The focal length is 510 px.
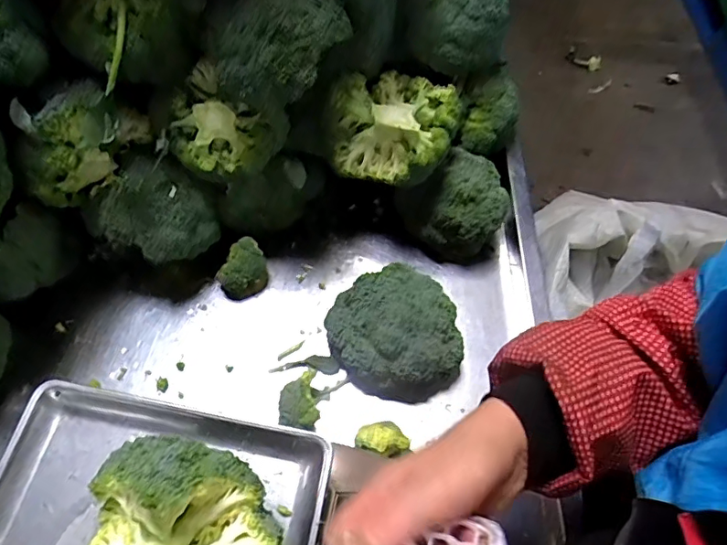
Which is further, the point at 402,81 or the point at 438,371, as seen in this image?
the point at 402,81

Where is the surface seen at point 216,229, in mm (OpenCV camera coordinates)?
(-161, -48, 555)

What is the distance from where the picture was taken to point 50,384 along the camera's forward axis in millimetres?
401

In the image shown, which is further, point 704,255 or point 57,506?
point 704,255

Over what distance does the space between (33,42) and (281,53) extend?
205mm

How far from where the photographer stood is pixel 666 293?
36.8 centimetres

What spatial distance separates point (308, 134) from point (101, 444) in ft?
1.184

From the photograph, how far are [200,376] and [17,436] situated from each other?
181 mm

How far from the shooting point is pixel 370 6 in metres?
0.514

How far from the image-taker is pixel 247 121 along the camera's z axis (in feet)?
1.646

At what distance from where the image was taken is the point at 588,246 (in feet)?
3.107

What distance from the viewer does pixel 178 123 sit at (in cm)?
49.3

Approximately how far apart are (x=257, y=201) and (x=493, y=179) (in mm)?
267

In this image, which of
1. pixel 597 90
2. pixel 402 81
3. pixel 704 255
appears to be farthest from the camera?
pixel 597 90

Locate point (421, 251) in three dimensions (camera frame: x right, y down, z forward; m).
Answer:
(0.070, -0.025, 0.627)

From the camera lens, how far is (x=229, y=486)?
31.3 centimetres

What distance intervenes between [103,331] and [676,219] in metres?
1.041

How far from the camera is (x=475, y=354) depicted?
57.3cm

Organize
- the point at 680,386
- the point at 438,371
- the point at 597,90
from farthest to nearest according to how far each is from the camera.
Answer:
the point at 597,90
the point at 438,371
the point at 680,386

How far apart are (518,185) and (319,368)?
33.3 centimetres

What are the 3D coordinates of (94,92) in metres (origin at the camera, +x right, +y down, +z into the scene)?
(-0.238, -0.159, 0.445)

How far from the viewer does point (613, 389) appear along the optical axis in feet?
1.015
